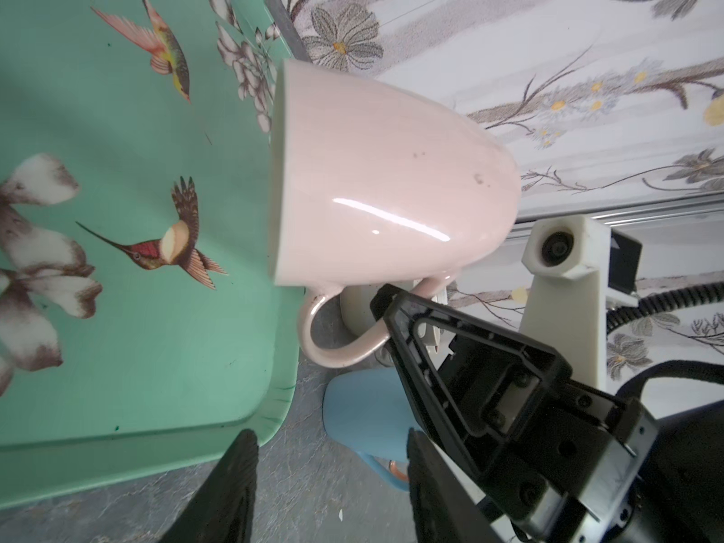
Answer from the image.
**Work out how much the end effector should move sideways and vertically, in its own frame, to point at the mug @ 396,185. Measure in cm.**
Right 2.1 cm, then up 6.6 cm.

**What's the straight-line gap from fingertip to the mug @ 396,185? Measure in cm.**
7.9 cm.

